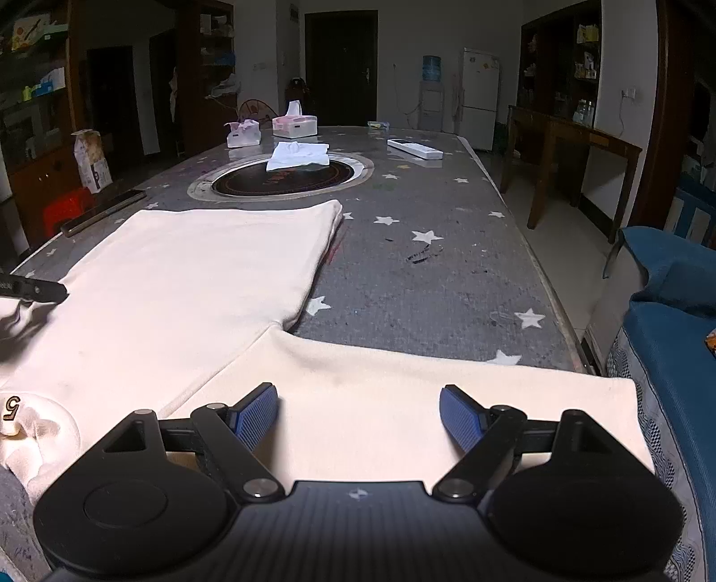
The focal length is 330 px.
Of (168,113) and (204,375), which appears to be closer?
(204,375)

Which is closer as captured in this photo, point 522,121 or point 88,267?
point 88,267

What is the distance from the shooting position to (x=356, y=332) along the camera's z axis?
0.210 meters

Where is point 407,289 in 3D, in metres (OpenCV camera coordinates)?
(0.038, -0.015, 0.248)

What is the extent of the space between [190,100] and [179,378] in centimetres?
407.1

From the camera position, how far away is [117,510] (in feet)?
0.128

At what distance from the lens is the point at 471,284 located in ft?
0.834

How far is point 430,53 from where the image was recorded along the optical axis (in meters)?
3.545

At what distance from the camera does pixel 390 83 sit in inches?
154.92

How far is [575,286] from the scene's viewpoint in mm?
1482

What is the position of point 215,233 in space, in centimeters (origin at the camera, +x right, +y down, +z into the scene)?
(-14.6, -7.8, 31.5)

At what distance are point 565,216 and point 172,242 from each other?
281.6 centimetres

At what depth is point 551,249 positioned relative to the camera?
1.796 meters

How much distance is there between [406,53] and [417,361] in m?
5.054

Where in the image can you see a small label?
(11, 408)

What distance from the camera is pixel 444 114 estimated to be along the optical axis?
13.104 ft

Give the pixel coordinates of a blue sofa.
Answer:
[671, 336]

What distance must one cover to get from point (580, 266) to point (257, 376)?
205.7 centimetres

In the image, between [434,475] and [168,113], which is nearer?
[434,475]
